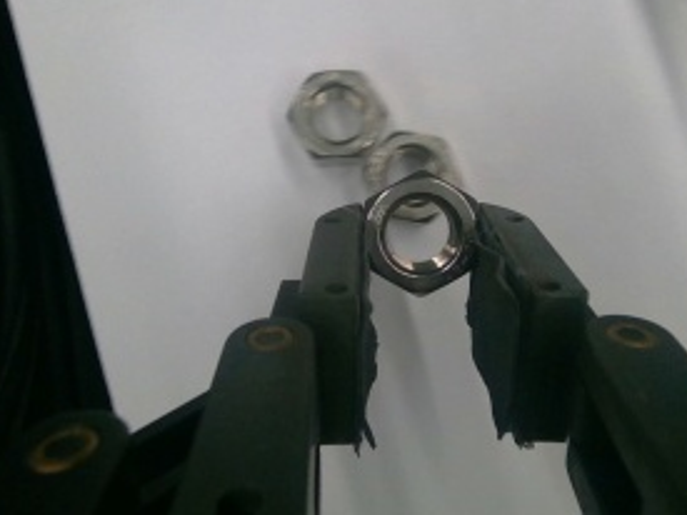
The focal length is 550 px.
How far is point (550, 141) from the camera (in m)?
0.140
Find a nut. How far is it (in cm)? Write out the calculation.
Pixel: (333, 86)
Endpoints: (311, 76), (360, 151)
Size in the image = sqrt((360 - 311)^2 + (151 - 76)^2) = 90 px
Real size: about 2.1 cm
Depth = focal length * real size / size in the image = 550 * 2.1 / 90 = 12.8 cm
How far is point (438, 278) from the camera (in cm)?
9.6
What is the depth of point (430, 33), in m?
0.140
